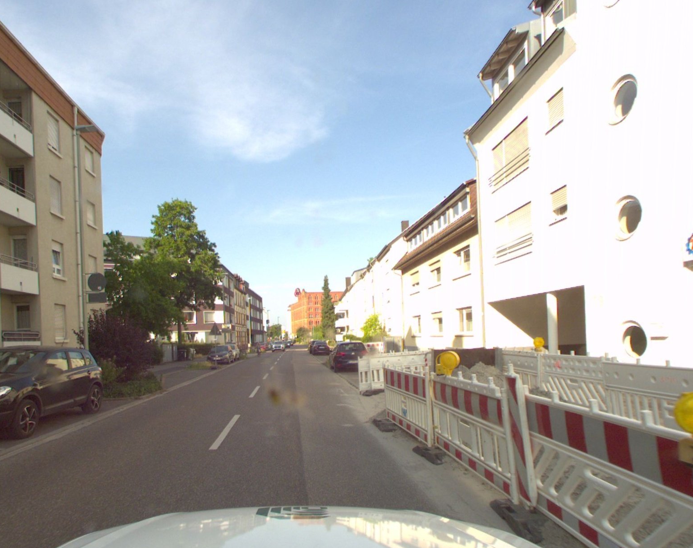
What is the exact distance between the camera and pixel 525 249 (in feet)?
51.7

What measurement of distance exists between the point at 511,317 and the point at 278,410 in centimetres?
1245

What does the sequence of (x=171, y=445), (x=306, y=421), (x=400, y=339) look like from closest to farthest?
(x=171, y=445) → (x=306, y=421) → (x=400, y=339)

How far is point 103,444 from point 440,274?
20.2 meters

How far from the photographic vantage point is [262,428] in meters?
7.32

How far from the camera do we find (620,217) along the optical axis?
38.4ft

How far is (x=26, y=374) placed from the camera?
701 centimetres

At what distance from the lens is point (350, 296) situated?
72.3 m

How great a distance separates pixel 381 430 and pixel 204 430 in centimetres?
308

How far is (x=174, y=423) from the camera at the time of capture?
7.87 m

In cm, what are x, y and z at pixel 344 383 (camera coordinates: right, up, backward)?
(-13, -384, -1519)

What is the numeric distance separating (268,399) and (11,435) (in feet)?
19.3

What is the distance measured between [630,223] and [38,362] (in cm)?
1501

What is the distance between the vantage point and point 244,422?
7880 millimetres

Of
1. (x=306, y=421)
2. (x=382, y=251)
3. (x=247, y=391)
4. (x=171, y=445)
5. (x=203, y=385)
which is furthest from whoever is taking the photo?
(x=382, y=251)

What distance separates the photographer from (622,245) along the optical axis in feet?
37.4

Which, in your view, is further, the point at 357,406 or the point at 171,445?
the point at 357,406

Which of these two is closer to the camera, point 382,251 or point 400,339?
point 400,339

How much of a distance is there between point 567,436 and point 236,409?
7.76 meters

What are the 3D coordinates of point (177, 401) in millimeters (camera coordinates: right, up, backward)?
(-4775, -3475, -11305)

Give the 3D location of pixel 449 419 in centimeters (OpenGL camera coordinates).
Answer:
(121, -174, -527)

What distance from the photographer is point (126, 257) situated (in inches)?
1295

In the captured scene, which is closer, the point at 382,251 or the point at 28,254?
the point at 28,254
